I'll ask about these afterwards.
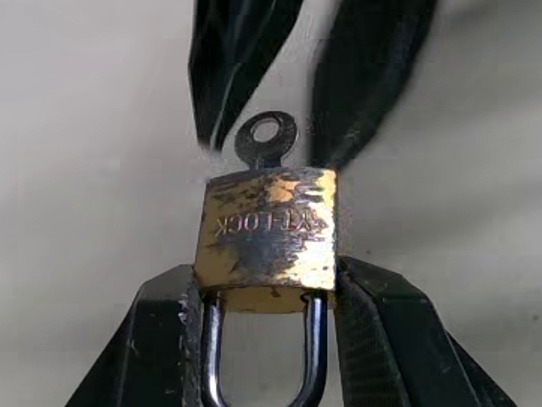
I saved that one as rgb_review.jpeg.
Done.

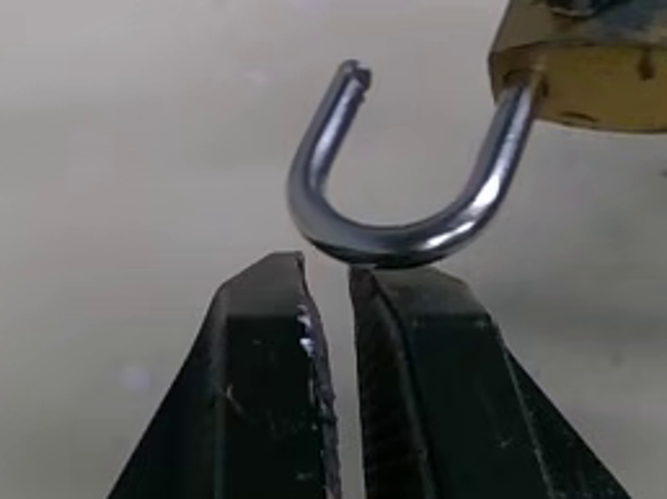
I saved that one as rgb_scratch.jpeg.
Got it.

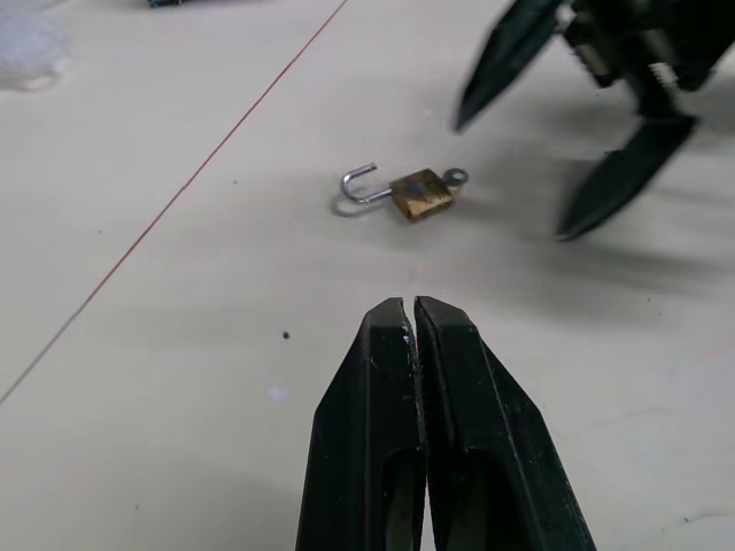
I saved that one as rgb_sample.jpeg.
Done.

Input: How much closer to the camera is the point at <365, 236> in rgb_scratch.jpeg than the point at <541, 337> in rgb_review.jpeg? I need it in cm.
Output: 5.4 cm
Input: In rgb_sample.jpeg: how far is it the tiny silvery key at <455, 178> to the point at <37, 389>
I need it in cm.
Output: 20.4 cm
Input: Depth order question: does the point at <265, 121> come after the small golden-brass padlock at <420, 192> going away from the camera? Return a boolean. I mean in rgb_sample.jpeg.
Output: True
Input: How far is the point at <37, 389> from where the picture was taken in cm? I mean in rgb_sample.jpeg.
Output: 17.7 cm
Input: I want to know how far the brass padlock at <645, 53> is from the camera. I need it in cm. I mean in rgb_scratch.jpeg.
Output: 9.0 cm
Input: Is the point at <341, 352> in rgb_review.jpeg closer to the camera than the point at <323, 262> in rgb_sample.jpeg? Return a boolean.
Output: True
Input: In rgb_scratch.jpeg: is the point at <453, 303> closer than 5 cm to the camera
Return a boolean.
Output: False
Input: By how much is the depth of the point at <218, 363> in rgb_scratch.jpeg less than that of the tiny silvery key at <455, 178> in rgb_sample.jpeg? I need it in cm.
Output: 15.3 cm
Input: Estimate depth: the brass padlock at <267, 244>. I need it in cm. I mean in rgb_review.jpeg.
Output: 9.3 cm
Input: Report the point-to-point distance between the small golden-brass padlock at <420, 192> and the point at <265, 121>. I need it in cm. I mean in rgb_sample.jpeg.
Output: 11.8 cm
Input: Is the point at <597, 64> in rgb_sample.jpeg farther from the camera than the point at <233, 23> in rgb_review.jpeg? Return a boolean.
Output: True
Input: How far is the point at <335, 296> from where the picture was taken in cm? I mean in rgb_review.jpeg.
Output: 9.3 cm
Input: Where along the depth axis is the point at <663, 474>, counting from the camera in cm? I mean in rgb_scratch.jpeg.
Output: 17.8 cm
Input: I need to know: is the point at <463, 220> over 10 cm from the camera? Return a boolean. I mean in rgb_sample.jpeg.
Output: True
